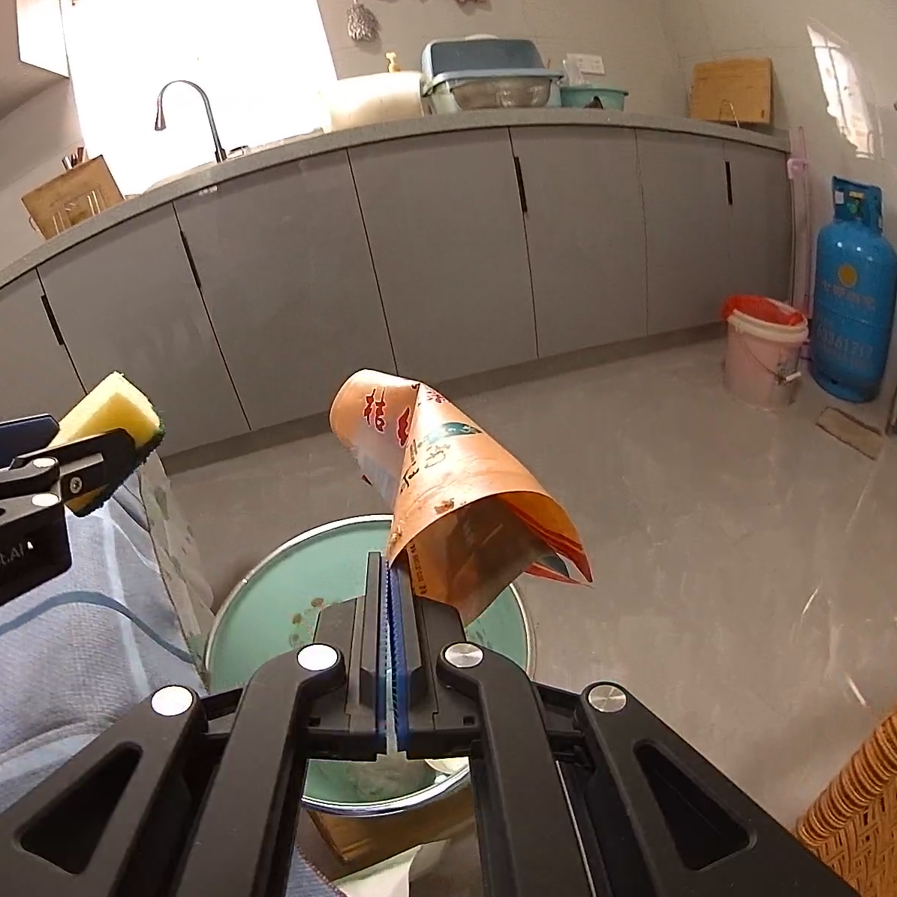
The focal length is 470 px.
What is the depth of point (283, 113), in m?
1.24
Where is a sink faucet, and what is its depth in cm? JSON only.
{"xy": [160, 119], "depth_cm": 96.5}
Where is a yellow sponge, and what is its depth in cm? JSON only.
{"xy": [114, 404], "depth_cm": 15.0}
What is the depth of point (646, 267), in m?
1.13
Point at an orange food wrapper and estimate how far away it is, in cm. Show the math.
Position in the image: (473, 519)
Endpoints: (386, 558), (503, 448)
Apparent size = √((503 - 386)² + (558 - 448)²) = 161 px
True size ≈ 4.3 cm
Distance from the camera = focal length × true size / apparent size = 470 × 4.3 / 161 = 12.6 cm
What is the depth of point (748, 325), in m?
0.85
